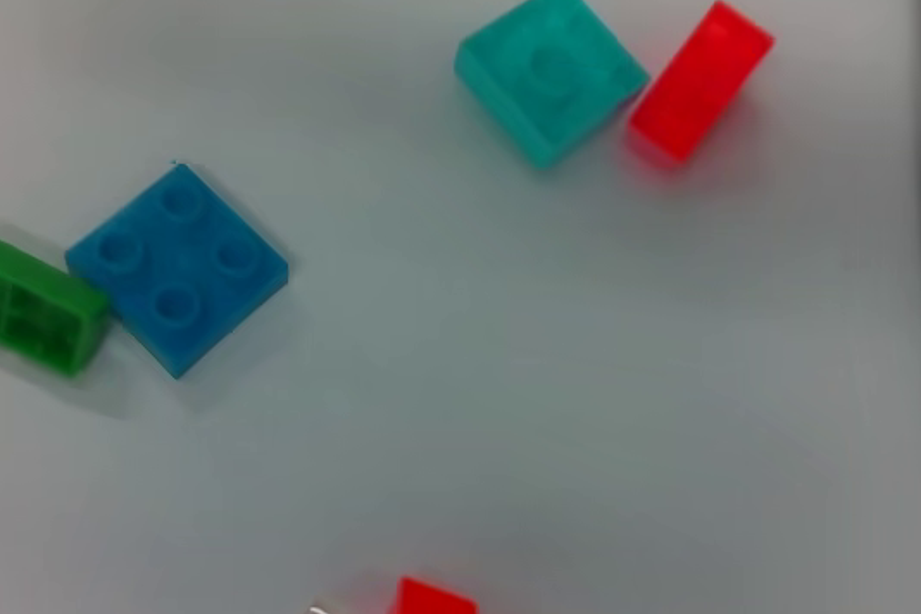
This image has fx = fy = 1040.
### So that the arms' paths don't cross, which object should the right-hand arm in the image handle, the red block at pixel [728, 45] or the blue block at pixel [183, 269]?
the red block

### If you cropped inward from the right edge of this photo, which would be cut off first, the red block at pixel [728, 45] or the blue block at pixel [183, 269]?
the red block

